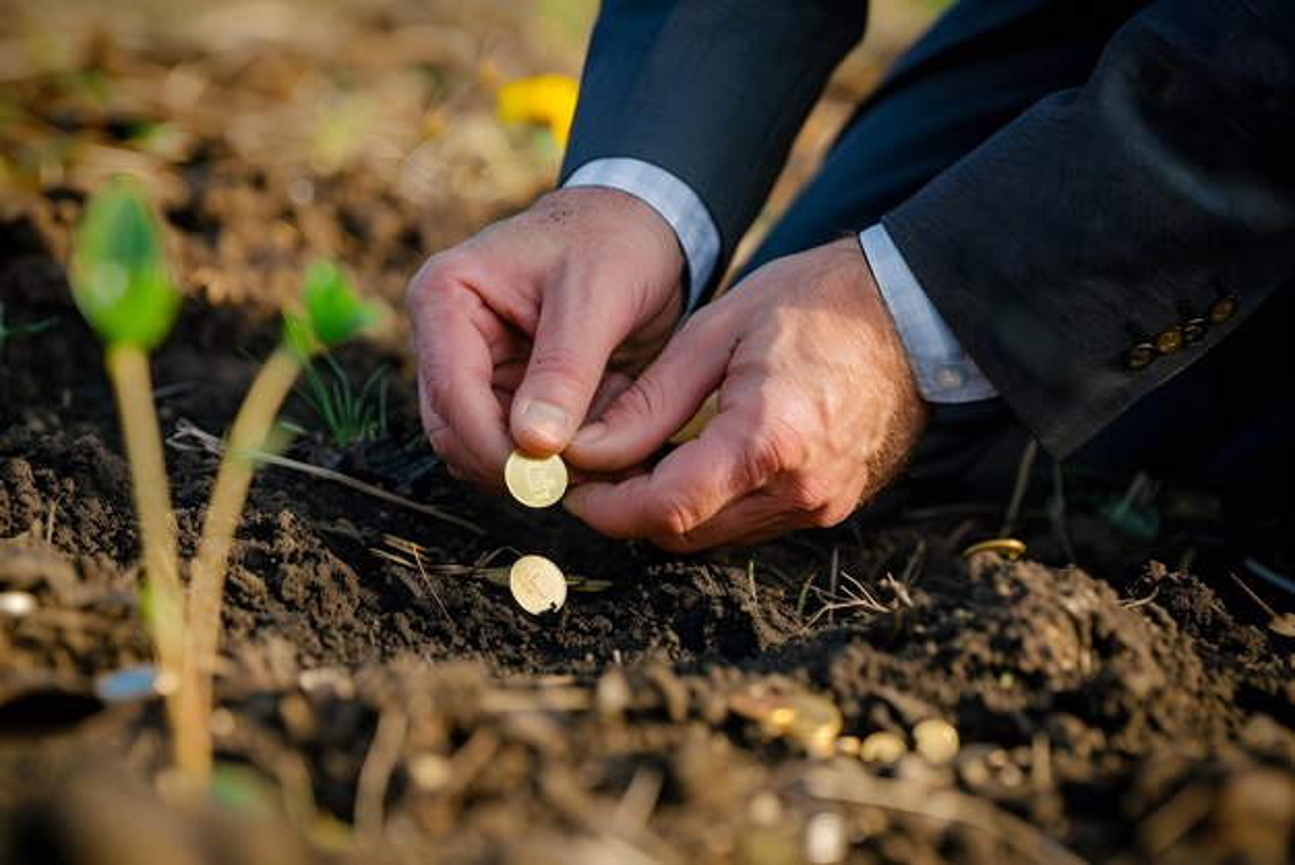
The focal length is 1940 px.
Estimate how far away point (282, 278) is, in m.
0.914
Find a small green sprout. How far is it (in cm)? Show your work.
Pixel: (127, 340)
Edge pixels: (135, 183), (205, 787)
Apparent size = sqrt((205 - 135)^2 + (787 - 183)^2) = 608 px
True size: about 16.2 cm
Depth = focal length * true size / apparent size = 1940 * 16.2 / 608 = 51.7 cm
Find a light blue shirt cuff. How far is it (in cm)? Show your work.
Pixel: (923, 327)
Edge pixels: (867, 230), (965, 400)
Apparent size = sqrt((965 - 867)^2 + (400 - 230)^2) = 196 px
True size: about 6.6 cm
Depth = focal length * true size / apparent size = 1940 * 6.6 / 196 = 65.3 cm
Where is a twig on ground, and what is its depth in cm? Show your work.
Pixel: (284, 462)
Edge pixels: (176, 429), (483, 528)
Apparent size = sqrt((483 - 176)^2 + (528 - 429)^2) = 323 px
True size: about 12.0 cm
Depth = focal length * true size / apparent size = 1940 * 12.0 / 323 = 72.1 cm
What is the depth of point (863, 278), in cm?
65.1
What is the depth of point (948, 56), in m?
0.893
